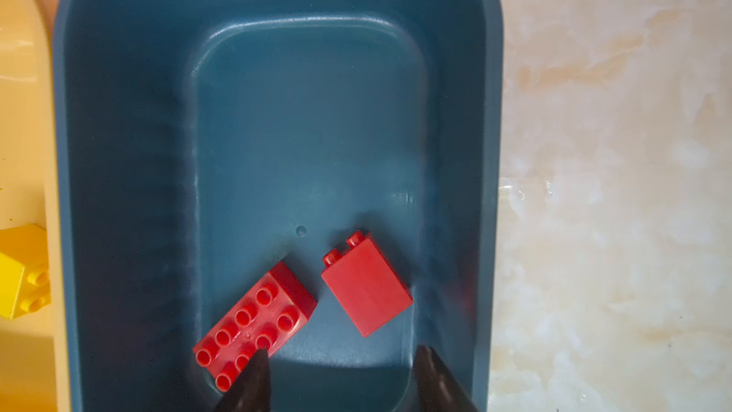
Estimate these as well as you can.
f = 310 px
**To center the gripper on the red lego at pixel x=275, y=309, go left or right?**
Left

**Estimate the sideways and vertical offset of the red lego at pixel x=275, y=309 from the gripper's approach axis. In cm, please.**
Left by 3.3 centimetres, then down by 3.7 centimetres

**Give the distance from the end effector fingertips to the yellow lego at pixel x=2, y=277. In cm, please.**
19.5 centimetres

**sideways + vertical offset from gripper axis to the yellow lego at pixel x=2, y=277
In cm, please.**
Left by 18.1 centimetres, then down by 2.6 centimetres

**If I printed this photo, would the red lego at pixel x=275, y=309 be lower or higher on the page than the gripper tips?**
Higher

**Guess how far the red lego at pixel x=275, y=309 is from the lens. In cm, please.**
16.0 centimetres

